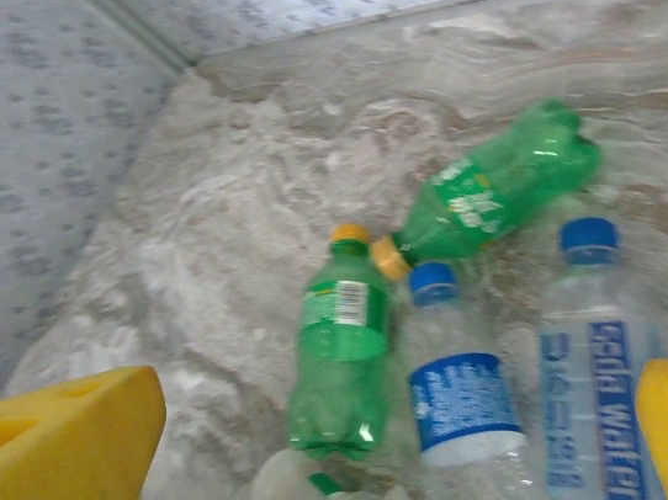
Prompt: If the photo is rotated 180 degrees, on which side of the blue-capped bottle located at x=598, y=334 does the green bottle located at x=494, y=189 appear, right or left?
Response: Right

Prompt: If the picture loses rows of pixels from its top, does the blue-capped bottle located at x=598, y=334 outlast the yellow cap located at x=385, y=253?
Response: Yes

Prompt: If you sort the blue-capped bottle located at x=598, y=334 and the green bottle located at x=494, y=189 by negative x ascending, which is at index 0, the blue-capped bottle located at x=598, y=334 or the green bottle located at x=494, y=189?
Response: The blue-capped bottle

